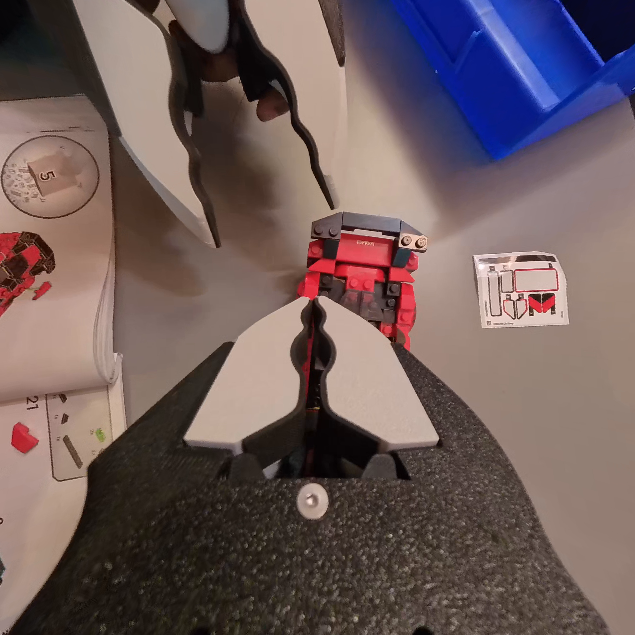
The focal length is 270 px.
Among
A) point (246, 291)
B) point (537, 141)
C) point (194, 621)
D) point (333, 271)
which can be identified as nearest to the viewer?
point (194, 621)

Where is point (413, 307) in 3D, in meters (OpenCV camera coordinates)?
(0.055, -0.006, 0.154)

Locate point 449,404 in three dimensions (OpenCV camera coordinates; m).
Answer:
(0.037, 0.024, 0.074)

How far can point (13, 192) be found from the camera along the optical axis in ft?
0.550

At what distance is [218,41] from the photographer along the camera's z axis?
12.1cm

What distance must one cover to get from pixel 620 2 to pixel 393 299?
0.276 m

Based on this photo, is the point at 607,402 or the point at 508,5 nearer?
the point at 607,402

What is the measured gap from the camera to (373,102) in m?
0.201

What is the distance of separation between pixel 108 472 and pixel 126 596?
26mm

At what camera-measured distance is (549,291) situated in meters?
0.192

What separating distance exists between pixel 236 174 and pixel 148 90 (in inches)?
3.32

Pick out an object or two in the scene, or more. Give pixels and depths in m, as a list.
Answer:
- car (364, 271): 0.156 m

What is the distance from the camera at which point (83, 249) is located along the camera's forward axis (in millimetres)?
165

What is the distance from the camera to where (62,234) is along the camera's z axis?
16.7cm

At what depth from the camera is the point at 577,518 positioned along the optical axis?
17.5cm

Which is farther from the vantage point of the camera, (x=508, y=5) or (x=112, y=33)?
(x=508, y=5)

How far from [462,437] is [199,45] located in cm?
18.8

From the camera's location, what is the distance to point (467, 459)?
0.200ft
